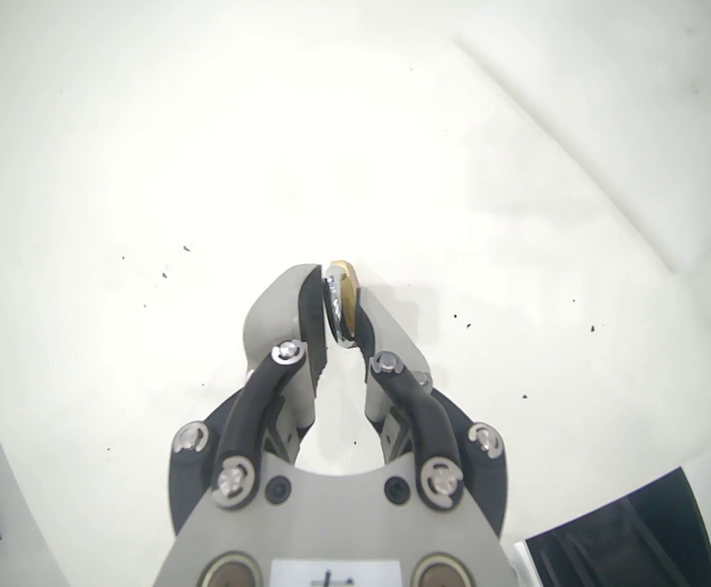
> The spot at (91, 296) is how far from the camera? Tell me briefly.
Estimated at 184 mm.
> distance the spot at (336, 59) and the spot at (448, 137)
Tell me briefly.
Best guess: 85 mm.
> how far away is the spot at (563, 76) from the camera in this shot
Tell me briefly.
Approximately 163 mm.
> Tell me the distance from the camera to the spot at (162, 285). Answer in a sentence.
It's about 181 mm away.
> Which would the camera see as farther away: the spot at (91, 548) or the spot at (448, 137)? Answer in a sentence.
The farther one is the spot at (91, 548).
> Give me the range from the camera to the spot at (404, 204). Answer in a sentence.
It's roughly 171 mm from the lens.
